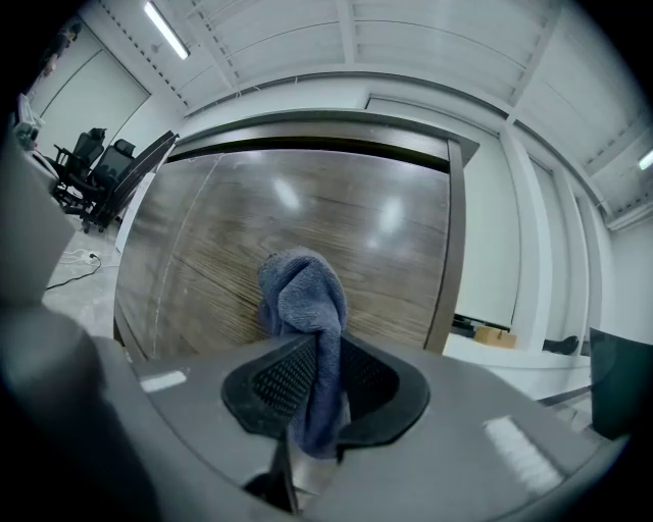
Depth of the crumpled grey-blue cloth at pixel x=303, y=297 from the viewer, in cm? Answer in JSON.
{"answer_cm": 10.6}
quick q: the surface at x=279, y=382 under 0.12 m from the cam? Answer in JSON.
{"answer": true}
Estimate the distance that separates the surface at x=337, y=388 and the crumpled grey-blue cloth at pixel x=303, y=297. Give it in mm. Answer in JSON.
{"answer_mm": 76}
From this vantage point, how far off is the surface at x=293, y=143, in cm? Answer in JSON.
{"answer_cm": 19.3}
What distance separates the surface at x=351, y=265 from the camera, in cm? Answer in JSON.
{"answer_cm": 13.6}
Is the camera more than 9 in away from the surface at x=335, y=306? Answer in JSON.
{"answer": false}
